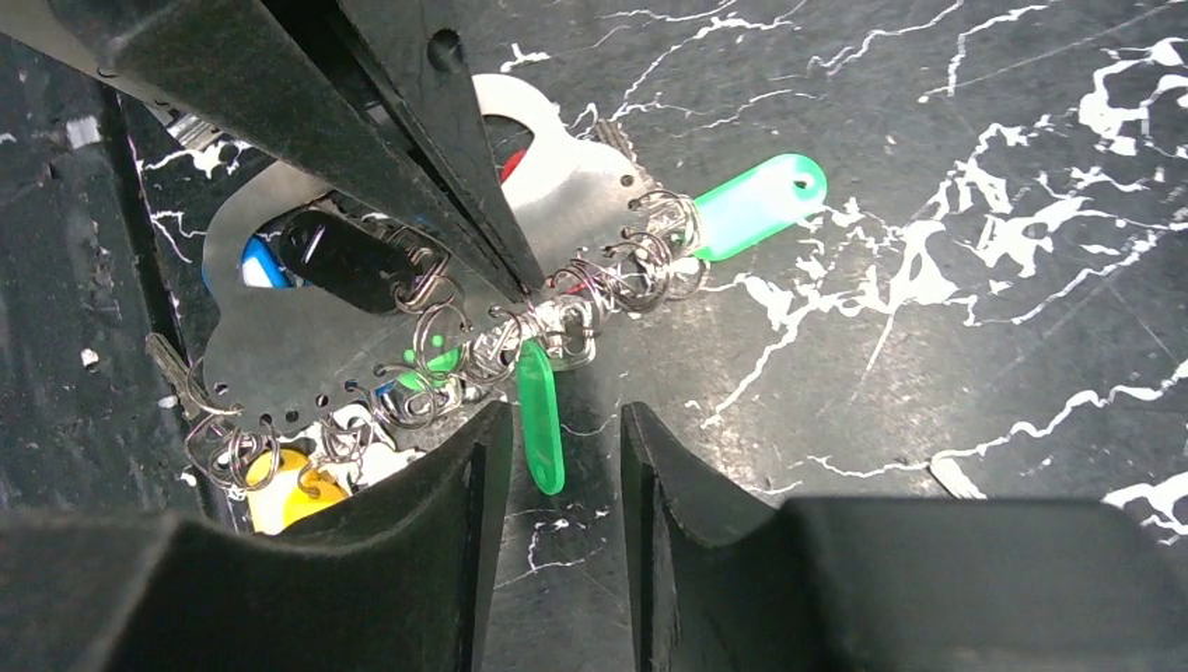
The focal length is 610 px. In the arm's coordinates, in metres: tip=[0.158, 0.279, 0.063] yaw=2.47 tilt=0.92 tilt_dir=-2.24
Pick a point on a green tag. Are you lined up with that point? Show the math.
Green tag: pixel (534, 367)
Where the gripper would land if it went straight down: (568, 403)
Error right in the image ≈ -0.009 m
Error up in the image ≈ 0.012 m
Image right, in the arm's axes = (cos(yaw), sin(yaw)) = (cos(2.47), sin(2.47)) = (-0.783, 0.622)
Image up, in the arm's axes = (-sin(yaw), cos(yaw)) = (-0.622, -0.783)
Move = error right × image right + error up × image up = -0.009 × (-0.783, 0.622) + 0.012 × (-0.622, -0.783) = (0.000, -0.015) m
Target = tip + move = (0.158, 0.279) + (0.000, -0.015) = (0.158, 0.264) m
Distance to move = √(0.000² + (-0.015)²) = 0.015 m
Lined up (within 0.02 m)? 0.015 < 0.02, so yes
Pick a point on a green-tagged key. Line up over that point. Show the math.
Green-tagged key: pixel (774, 196)
Where the gripper would land if it went straight down: (568, 403)
Error right in the image ≈ 0.067 m
Error up in the image ≈ 0.066 m
Image right, in the arm's axes = (cos(yaw), sin(yaw)) = (cos(2.47), sin(2.47)) = (-0.783, 0.622)
Image up, in the arm's axes = (-sin(yaw), cos(yaw)) = (-0.622, -0.783)
Move = error right × image right + error up × image up = 0.067 × (-0.783, 0.622) + 0.066 × (-0.622, -0.783) = (-0.094, -0.010) m
Target = tip + move = (0.158, 0.279) + (-0.094, -0.010) = (0.064, 0.269) m
Distance to move = √((-0.094)² + (-0.010)²) = 0.095 m
Lined up to begin with (within 0.02 m)? 0.095 ≥ 0.02, so no
